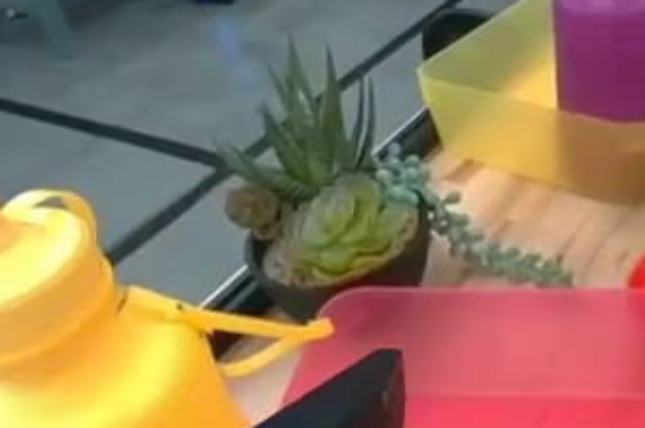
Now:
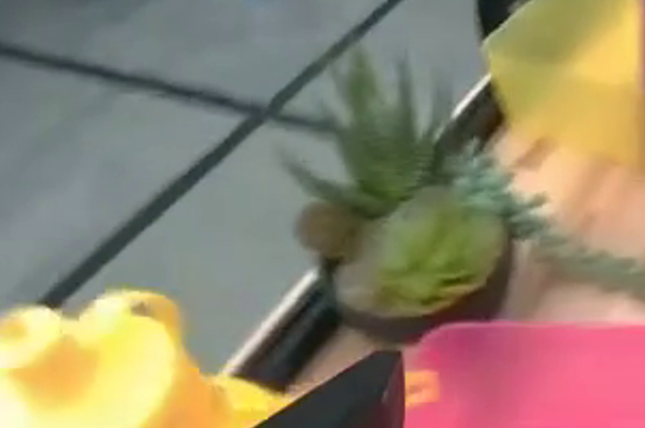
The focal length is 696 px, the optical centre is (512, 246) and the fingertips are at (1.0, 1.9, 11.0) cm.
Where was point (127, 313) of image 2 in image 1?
[49, 202]
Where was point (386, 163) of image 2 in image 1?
[312, 152]
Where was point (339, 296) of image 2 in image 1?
[267, 275]
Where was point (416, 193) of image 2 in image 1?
[338, 180]
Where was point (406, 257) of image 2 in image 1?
[325, 232]
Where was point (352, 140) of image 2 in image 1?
[283, 132]
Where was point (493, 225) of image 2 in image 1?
[409, 212]
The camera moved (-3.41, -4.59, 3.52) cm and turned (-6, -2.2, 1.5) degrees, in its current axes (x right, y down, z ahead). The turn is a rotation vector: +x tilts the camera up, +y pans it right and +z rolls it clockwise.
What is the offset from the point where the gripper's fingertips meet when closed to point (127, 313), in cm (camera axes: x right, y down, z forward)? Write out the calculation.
Same point in image 1: (49, 202)
Lens distortion: small
Without the rotation = (49, 202) rotated by (6, 2.2, -1.5) degrees = (80, 142)
Shift in y = 142 - 313 = -171 px
Pixels from centre = 142 - 246 = -104 px
Depth = (focal length × move down - pixels from centre × move ahead) / shift = (696 × (-4.59) - (-104) × 3.52) / (-171) = (-3194.64 - (-366.08)) / (-171) = -2828.56 / (-171) = 16.5 cm
Right of the camera = (x - centre x) × depth / focal length = (127 - 512) × 16.5 / 696 = -9.1 cm
Down from the camera = (y - centre y) × depth / focal length = (313 - 246) × 16.5 / 696 = 1.6 cm
From the fingertips = (right, down, depth) - fingertips = (-9.1, 1.6, 16.5) - (1.0, 1.9, 11.0) = (-10.1, -0.3, 5.5) cm
Between the fingers? no
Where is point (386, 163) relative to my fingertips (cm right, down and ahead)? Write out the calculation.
Same point in image 1: (312, 152)
Lens distortion: small
Without the rotation = (312, 152) rotated by (6, 2.2, -1.5) degrees = (334, 83)
Shift in y = 83 - 163 = -80 px
Pixels from centre = 83 - 246 = -163 px
Depth = (focal length × move down - pixels from centre × move ahead) / shift = (696 × (-4.59) - (-163) × 3.52) / (-80) = (-3194.64 - (-573.76)) / (-80) = -2620.88 / (-80) = 32.8 cm
Right of the camera = (x - centre x) × depth / focal length = (386 - 512) × 32.8 / 696 = -5.9 cm
Down from the camera = (y - centre y) × depth / focal length = (163 - 246) × 32.8 / 696 = -3.9 cm
From the fingertips = (right, down, depth) - fingertips = (-5.9, -3.9, 32.8) - (1.0, 1.9, 11.0) = (-6.9, -5.8, 21.8) cm
Between the fingers? no
